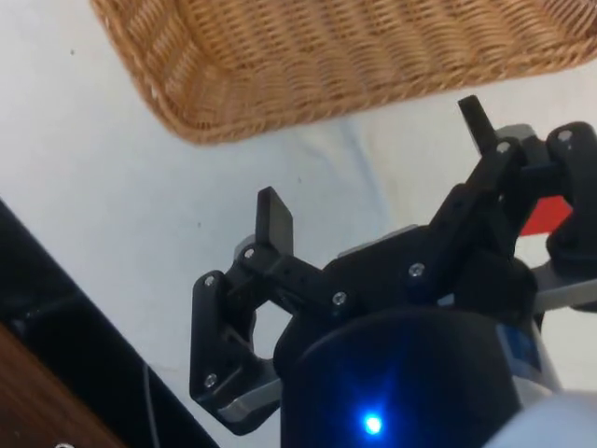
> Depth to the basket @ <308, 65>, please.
400 mm.
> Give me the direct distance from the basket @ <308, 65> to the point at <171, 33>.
96 mm.
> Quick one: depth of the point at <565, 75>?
407 mm.
